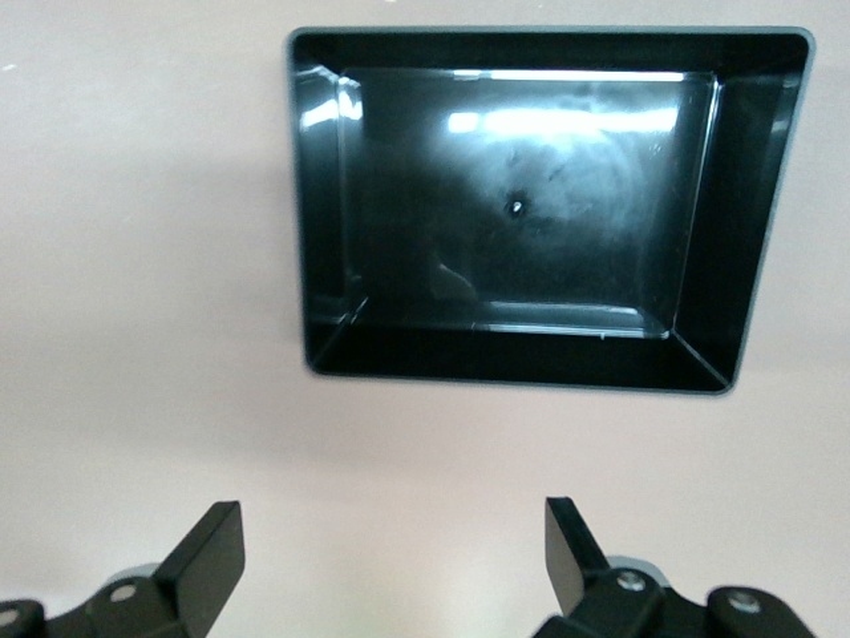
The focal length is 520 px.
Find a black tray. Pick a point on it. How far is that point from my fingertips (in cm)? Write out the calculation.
Where the fingertips would meet: at (394, 508), depth ≈ 16.4 cm
Black tray: at (744, 198), depth ≈ 36.8 cm
Ahead = object depth − fingertip depth = 36.8 − 16.4 = 20.4 cm
Right of the fingertips ≈ 23.9 cm
Down from the fingertips ≈ -14.8 cm
Total distance = √(ahead² + right² + down²) = √(20.4² + 23.9² + (-14.8)²) = 34.7 cm
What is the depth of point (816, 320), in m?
0.45
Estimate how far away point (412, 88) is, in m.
0.42
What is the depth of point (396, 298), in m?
0.48
